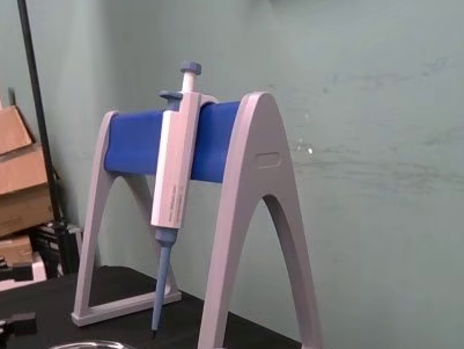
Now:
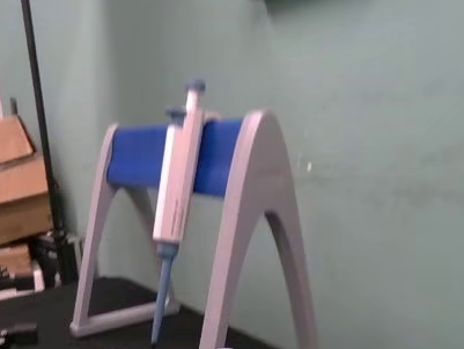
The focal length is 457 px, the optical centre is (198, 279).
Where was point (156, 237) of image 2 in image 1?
[154, 223]
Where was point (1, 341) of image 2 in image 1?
[0, 331]
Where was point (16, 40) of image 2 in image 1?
[12, 29]
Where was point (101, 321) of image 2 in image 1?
[102, 311]
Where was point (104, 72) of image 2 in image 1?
[101, 59]
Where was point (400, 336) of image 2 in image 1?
[404, 321]
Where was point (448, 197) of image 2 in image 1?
[451, 179]
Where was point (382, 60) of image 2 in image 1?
[383, 40]
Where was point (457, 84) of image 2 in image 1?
[460, 62]
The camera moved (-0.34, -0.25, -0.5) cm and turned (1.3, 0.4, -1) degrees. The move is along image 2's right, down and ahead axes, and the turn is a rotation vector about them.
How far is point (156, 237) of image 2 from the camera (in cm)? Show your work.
Match in image 1: (154, 223)
Lens distortion: small
Without the rotation = (154, 223) rotated by (-1.3, -0.4, 1) degrees = (152, 233)
Shift in x = 152 - 156 = -4 px, too small to triangulate
Estimated depth ≈ 42.0 cm
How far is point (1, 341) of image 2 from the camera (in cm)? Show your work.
Match in image 1: (0, 331)
Lens distortion: small
Without the rotation = (0, 331) rotated by (-1.3, -0.4, 1) degrees = (-5, 338)
Shift in x = -5 - 1 = -6 px, too small to triangulate
Estimated depth ≈ 37.0 cm
